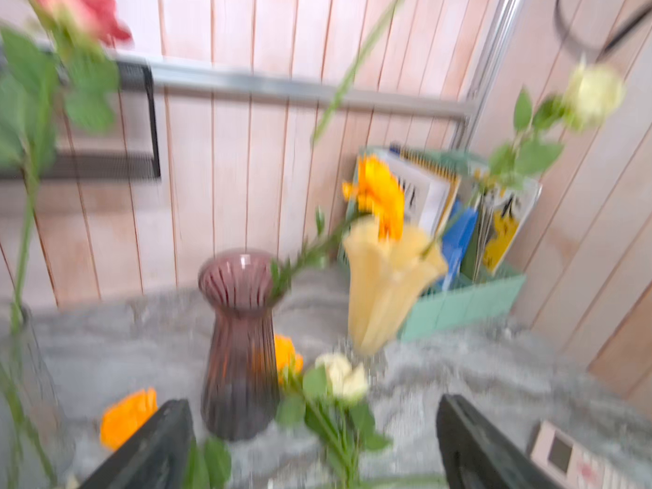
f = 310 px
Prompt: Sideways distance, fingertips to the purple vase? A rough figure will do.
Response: 80 mm to the left

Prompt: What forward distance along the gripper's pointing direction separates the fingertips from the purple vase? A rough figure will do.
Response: Approximately 186 mm

